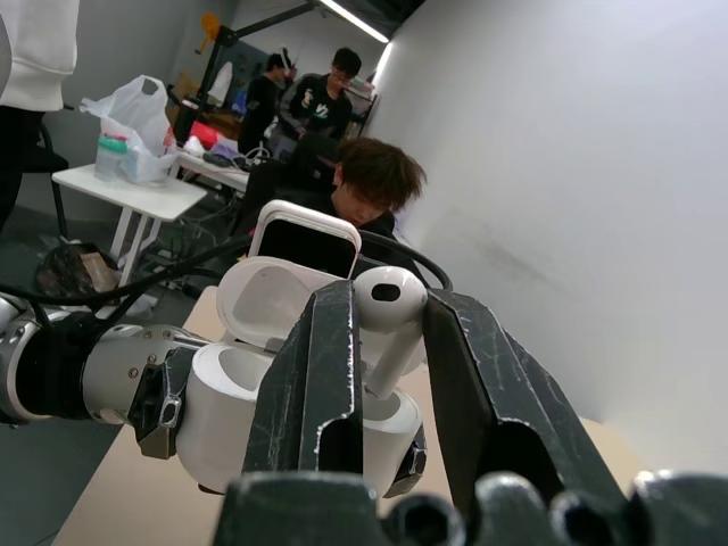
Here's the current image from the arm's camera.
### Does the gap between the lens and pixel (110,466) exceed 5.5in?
yes

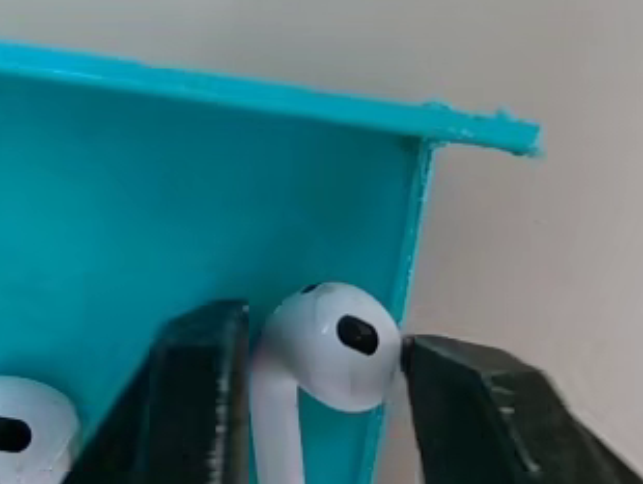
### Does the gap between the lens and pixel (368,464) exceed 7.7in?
no

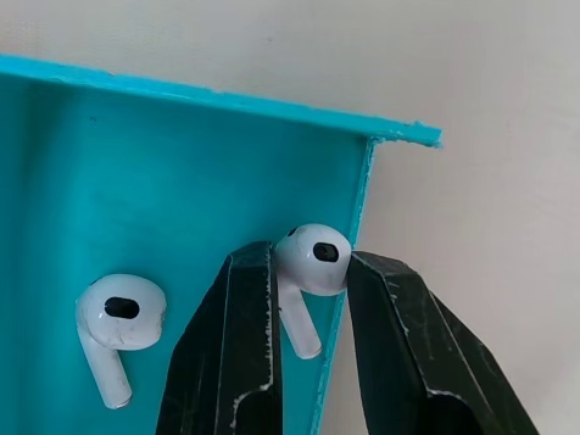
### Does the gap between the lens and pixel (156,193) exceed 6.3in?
no

